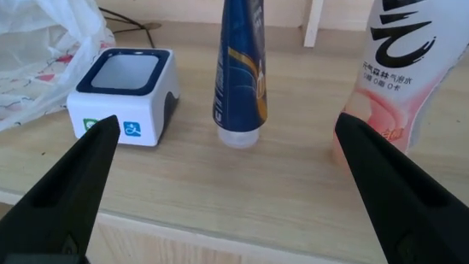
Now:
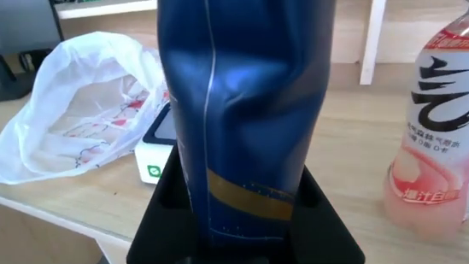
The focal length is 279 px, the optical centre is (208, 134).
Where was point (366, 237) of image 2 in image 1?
[318, 182]
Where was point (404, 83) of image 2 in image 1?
[344, 47]
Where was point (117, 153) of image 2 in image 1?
[44, 109]
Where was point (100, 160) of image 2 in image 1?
[21, 116]
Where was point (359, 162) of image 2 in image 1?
[307, 116]
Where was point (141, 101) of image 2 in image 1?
[72, 55]
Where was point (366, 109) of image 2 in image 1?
[311, 69]
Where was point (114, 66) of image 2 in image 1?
[37, 12]
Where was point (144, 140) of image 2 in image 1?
[78, 89]
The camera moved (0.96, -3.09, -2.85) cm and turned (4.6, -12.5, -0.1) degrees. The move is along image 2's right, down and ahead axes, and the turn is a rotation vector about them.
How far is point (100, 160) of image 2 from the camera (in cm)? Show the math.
Match in image 1: (21, 116)
Lens distortion: small
Without the rotation = (21, 116) rotated by (-4.6, 12.5, 0.1) degrees = (99, 139)
Disparity in y = 139 - 160 = -21 px
Pixels from centre = 139 - 134 = 5 px
Depth = (focal length * move down - pixels from centre * move ahead) / disparity = (279 * (-3.09) - 5 * (-2.85)) / (-21) = (-862.11 - (-14.25)) / (-21) = -847.86 / (-21) = 40.4 cm
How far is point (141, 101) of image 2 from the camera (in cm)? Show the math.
Match in image 1: (72, 55)
Lens distortion: small
Without the rotation = (72, 55) rotated by (-4.6, 12.5, 0.1) degrees = (143, 84)
Disparity in y = 84 - 101 = -17 px
Pixels from centre = 84 - 134 = -50 px
Depth = (focal length * move down - pixels from centre * move ahead) / disparity = (279 * (-3.09) - (-50) * (-2.85)) / (-17) = (-862.11 - 142.5) / (-17) = -1004.61 / (-17) = 59.1 cm
